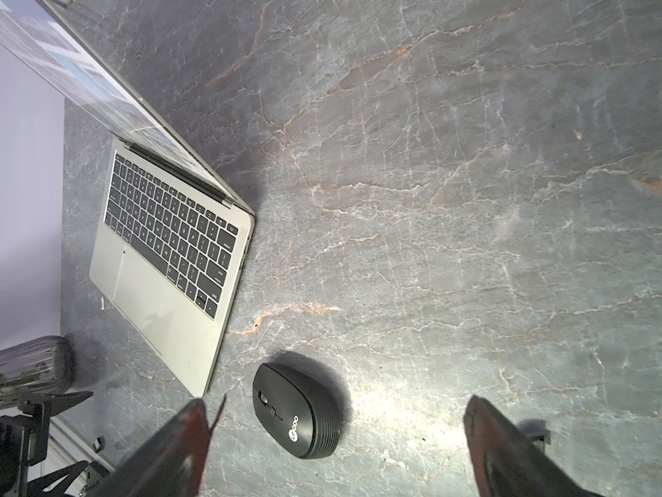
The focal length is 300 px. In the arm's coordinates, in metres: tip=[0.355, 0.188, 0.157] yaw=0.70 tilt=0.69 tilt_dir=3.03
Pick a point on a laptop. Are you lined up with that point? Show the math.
Laptop: at (174, 232)
Spot straight below the gripper: (433, 325)
Offset right in the image ≈ -0.310 m
Offset up in the image ≈ 0.071 m
Image right, in the arm's axes = (cos(yaw), sin(yaw)) = (cos(0.70), sin(0.70)) = (0.765, 0.644)
Image up, in the arm's axes = (-sin(yaw), cos(yaw)) = (-0.644, 0.765)
Move = offset right × image right + offset up × image up = -0.310 × (0.765, 0.644) + 0.071 × (-0.644, 0.765) = (-0.283, -0.145) m
New position = tip + move = (0.355, 0.188) + (-0.283, -0.145) = (0.072, 0.043) m
Length of the move = √((-0.283)² + (-0.145)²) = 0.318 m
Lined up (within 0.02 m)? 0.318 ≥ 0.02, so no
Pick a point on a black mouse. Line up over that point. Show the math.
Black mouse: at (295, 408)
Spot straight below the gripper: (433, 325)
Offset right in the image ≈ -0.105 m
Offset up in the image ≈ -0.072 m
Image right, in the arm's axes = (cos(yaw), sin(yaw)) = (cos(0.70), sin(0.70)) = (0.765, 0.644)
Image up, in the arm's axes = (-sin(yaw), cos(yaw)) = (-0.644, 0.765)
Move = offset right × image right + offset up × image up = -0.105 × (0.765, 0.644) + (-0.072) × (-0.644, 0.765) = (-0.034, -0.123) m
New position = tip + move = (0.355, 0.188) + (-0.034, -0.123) = (0.321, 0.065) m
Length of the move = √((-0.034)² + (-0.123)²) = 0.128 m
Lined up before the move (within 0.02 m)? 0.128 ≥ 0.02, so no
